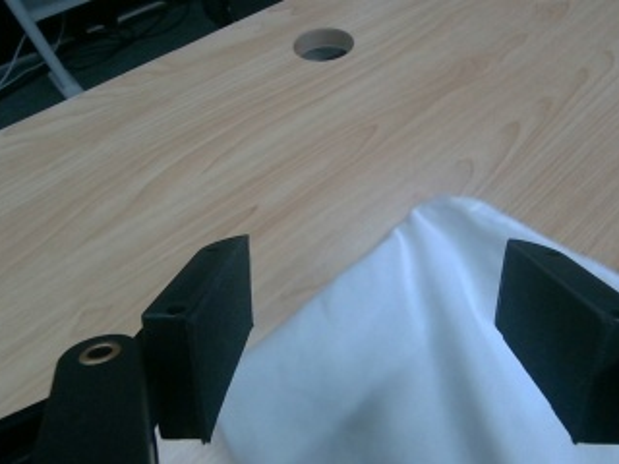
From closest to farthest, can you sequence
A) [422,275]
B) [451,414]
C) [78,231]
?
1. [451,414]
2. [422,275]
3. [78,231]

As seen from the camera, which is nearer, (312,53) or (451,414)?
(451,414)

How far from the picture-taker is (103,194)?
0.874 feet

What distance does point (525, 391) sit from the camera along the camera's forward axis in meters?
0.146

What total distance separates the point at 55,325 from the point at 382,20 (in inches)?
12.90

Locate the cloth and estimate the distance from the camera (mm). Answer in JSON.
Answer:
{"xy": [428, 339], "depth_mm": 158}

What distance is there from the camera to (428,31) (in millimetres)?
340

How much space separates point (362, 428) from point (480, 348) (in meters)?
0.054

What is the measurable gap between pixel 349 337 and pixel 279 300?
5.9 centimetres

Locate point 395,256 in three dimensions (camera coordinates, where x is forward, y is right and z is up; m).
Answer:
(0.177, 0.037, -0.010)

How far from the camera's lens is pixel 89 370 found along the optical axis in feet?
0.208

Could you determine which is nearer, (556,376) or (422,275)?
(556,376)

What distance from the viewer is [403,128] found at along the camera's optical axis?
0.273m

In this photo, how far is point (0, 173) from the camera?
28.8 cm

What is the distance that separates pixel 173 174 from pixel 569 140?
250mm

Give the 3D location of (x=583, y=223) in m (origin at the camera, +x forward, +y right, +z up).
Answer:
(0.215, 0.147, 0.005)

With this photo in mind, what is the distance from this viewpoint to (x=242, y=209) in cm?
24.6

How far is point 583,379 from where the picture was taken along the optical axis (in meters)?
0.069
